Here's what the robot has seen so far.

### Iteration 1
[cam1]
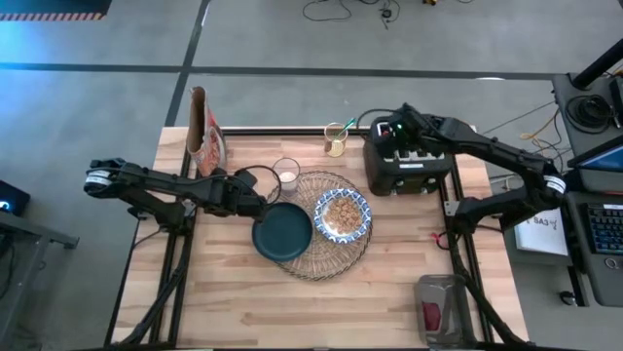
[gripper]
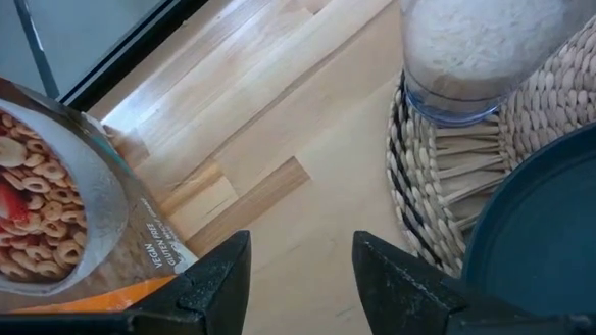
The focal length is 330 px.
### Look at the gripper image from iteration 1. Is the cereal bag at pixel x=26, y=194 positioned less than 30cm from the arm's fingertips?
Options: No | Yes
Yes


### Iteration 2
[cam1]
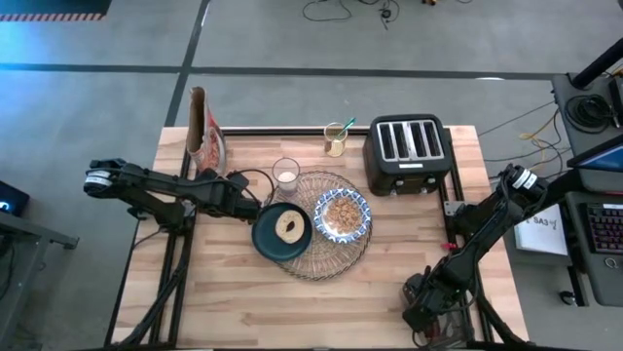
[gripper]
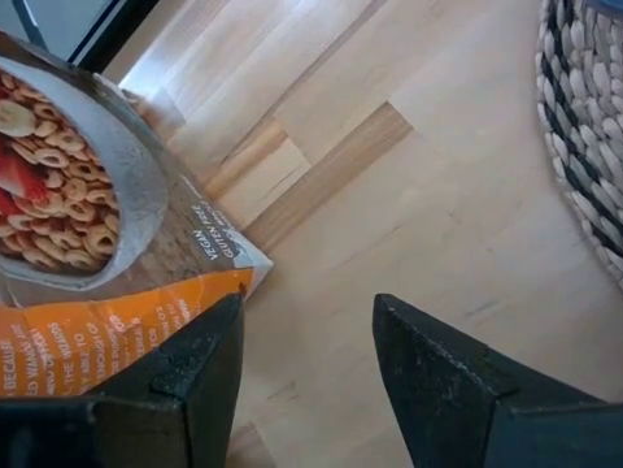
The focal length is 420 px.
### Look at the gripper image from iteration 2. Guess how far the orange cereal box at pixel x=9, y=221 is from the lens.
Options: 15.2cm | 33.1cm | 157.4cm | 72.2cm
15.2cm

